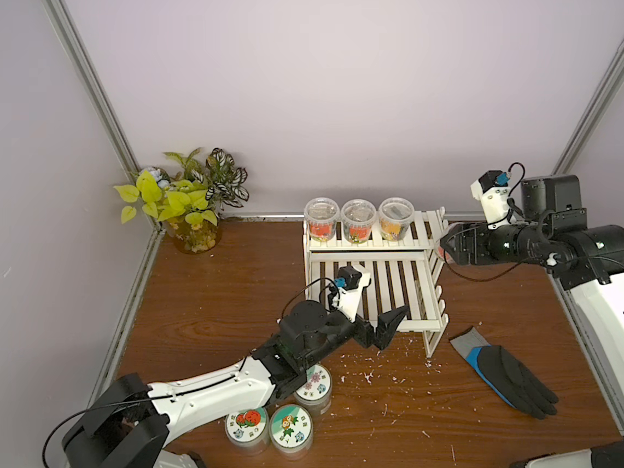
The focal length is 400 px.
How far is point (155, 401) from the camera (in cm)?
46.1
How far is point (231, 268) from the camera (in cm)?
112.6
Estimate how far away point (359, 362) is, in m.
0.936
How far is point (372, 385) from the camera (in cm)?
89.7
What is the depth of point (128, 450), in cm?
42.4
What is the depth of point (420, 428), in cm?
84.0
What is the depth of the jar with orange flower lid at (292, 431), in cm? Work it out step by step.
Real span ≈ 8.5 cm
Edges: (269, 431), (314, 431)
Span in the image = 314 − 269 = 45 px
Distance = focal length × real span / span in the image = 400 × 8.5 / 45 = 75.6 cm
